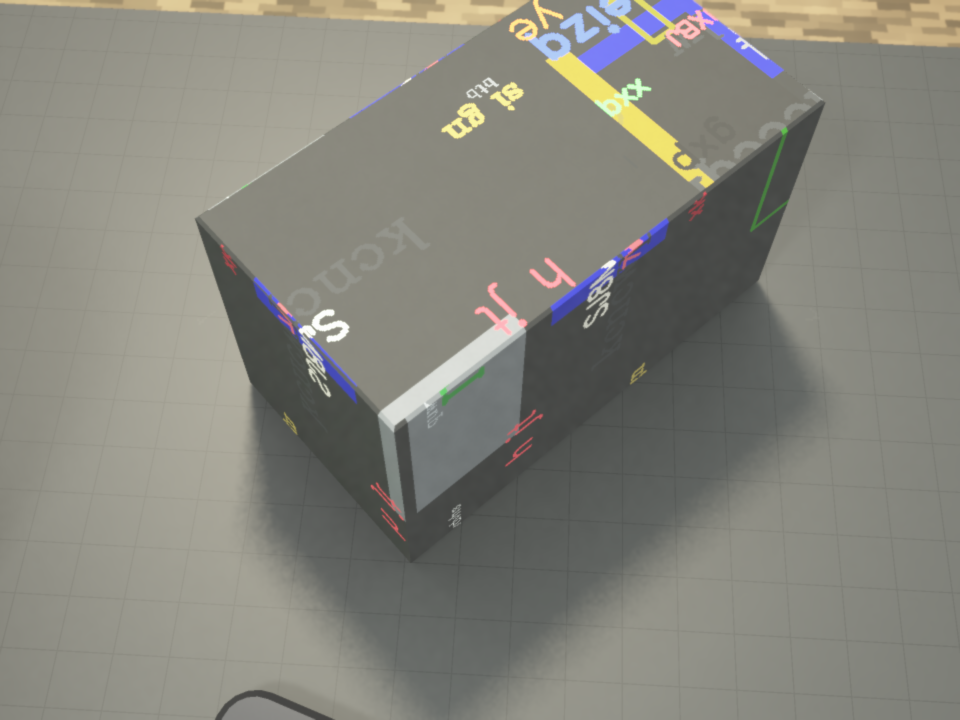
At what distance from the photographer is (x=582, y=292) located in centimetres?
25.3

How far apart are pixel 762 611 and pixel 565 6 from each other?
0.496ft

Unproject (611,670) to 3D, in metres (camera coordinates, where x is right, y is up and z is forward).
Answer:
(0.031, -0.073, 0.288)

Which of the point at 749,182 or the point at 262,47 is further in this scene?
the point at 262,47

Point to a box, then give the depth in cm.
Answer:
[506,245], 25.5 cm

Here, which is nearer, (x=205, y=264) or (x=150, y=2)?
(x=205, y=264)

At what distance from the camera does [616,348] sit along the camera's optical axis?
11.58 inches

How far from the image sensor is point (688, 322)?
32.1cm

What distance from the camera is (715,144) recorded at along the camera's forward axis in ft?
0.88

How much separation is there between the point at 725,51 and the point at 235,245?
0.393 ft

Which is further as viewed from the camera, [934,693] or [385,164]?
[934,693]

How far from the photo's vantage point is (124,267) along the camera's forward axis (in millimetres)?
342

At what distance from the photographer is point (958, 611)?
295 millimetres

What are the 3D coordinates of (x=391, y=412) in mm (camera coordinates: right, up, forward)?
(-17, -10, 236)

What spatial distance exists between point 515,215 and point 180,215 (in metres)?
0.13

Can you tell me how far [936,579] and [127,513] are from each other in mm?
200

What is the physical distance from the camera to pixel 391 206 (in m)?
0.26

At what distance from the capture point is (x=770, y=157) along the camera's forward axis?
0.904ft
